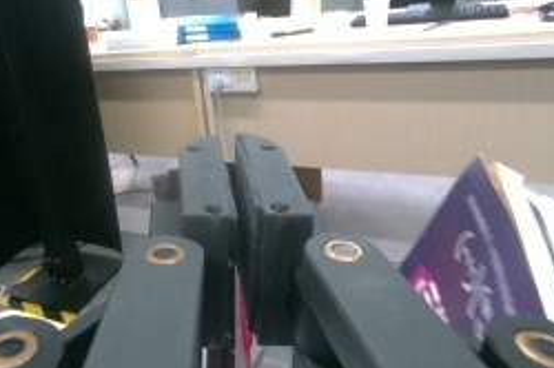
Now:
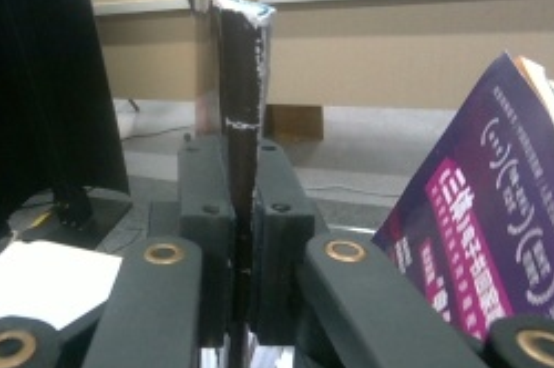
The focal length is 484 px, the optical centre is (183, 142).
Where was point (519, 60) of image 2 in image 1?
[494, 168]
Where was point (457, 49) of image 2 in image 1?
[454, 117]
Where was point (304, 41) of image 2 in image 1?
[302, 103]
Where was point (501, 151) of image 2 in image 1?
[473, 272]
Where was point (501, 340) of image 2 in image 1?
on the gripper
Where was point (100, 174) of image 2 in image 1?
[93, 228]
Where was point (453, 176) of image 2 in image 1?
[426, 287]
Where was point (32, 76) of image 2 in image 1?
[29, 129]
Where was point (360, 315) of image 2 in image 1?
on the gripper
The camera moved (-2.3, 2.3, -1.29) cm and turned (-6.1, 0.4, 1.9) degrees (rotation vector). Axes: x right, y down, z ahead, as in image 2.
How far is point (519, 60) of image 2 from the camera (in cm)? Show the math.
In image 1: (494, 168)
Lens distortion: small
Without the rotation = (494, 168) rotated by (6.1, -0.4, -1.9) degrees = (489, 106)
Disparity in y = 106 - 60 = 46 px
Pixels from centre = 106 - 142 = -36 px
Depth = (focal length × move down - pixels from centre × move ahead) / disparity = (484 × 2.3 - (-36) × (-1.29)) / 46 = (1113.2 - 46.44) / 46 = 1066.76 / 46 = 23.2 cm
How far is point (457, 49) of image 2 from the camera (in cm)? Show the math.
In image 1: (454, 117)
Lens distortion: small
Without the rotation = (454, 117) rotated by (6.1, -0.4, -1.9) degrees = (451, 56)
Disparity in y = 56 - 49 = 7 px, too small to triangulate
Depth ≈ 128.3 cm
